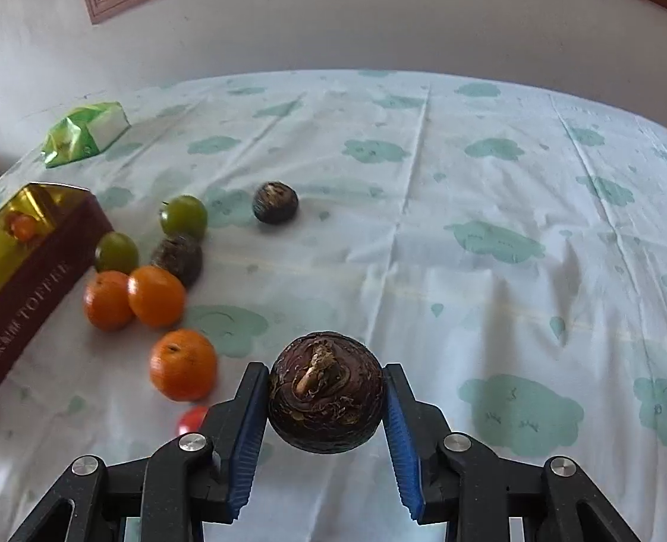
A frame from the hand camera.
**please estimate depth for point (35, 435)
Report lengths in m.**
Approx. 0.161 m

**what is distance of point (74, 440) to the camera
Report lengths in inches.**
Approx. 6.3 in

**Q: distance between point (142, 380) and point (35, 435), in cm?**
Approx. 9.5 cm

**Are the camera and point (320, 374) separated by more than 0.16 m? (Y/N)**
N

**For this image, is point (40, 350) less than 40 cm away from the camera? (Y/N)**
Y

